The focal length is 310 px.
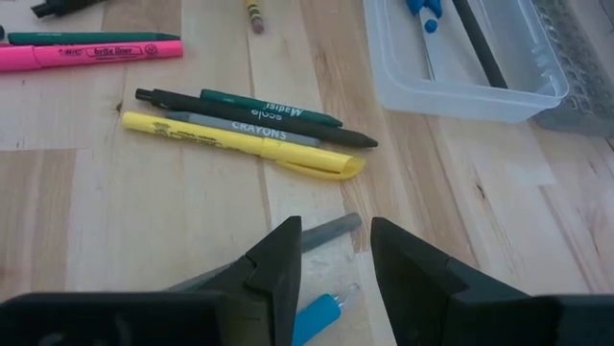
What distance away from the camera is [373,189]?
193 millimetres

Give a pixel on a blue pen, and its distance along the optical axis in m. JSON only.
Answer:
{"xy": [318, 312], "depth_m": 0.149}

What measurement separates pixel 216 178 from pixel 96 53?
0.10 metres

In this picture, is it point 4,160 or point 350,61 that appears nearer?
point 4,160

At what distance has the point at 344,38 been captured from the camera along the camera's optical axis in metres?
0.24

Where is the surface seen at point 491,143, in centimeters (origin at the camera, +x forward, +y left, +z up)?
(23.3, -13.7, 2.4)

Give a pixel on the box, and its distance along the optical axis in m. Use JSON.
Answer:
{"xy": [460, 91], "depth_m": 0.189}

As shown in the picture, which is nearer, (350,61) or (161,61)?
(161,61)

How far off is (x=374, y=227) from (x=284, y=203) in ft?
0.27

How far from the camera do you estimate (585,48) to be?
1.003 feet

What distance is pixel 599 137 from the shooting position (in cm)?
26.7

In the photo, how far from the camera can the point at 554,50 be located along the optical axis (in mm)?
226

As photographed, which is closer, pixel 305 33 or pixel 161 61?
pixel 161 61

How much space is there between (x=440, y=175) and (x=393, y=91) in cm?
6.5

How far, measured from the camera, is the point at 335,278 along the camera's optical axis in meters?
0.17

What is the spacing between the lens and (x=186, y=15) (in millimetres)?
211

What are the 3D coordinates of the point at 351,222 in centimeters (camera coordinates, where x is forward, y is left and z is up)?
(17.7, -2.4, -2.6)

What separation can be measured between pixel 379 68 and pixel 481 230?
12.4cm

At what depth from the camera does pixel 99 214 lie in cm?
15.0

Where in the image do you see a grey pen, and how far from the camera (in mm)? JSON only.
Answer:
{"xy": [331, 229], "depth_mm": 172}
